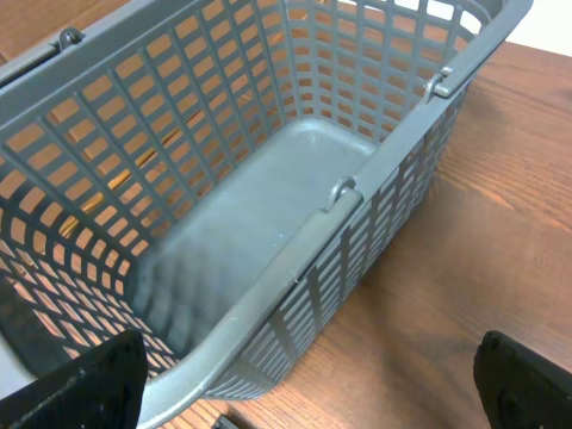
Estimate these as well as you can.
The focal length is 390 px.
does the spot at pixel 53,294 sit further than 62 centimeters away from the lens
nope
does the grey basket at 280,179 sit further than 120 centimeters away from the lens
nope
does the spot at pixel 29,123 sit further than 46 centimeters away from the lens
nope
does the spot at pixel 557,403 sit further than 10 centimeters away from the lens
nope
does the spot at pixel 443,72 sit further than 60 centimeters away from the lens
nope
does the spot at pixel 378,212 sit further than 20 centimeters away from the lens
yep
